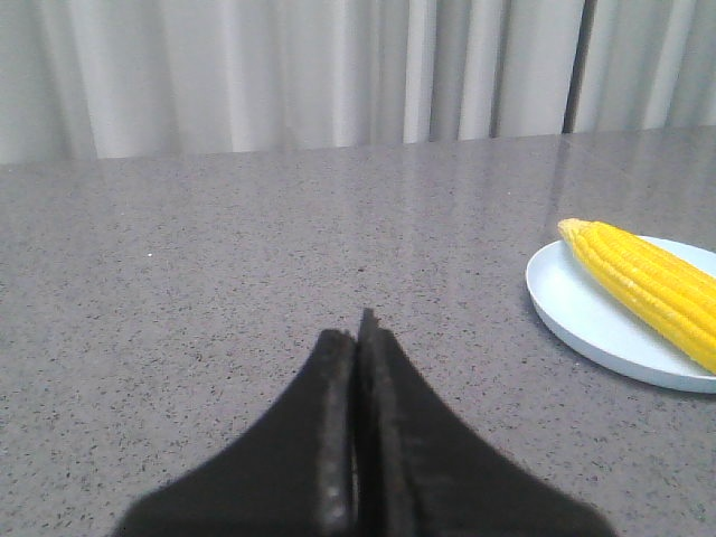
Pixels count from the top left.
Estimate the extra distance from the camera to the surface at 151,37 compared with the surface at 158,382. Around 344 millimeters.
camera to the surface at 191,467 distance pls Around 288 millimeters.
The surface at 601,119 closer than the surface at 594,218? No.
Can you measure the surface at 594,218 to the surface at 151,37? Around 564 millimeters.
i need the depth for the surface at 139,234 Around 530 millimeters.
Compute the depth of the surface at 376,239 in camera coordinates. Around 516 millimeters.
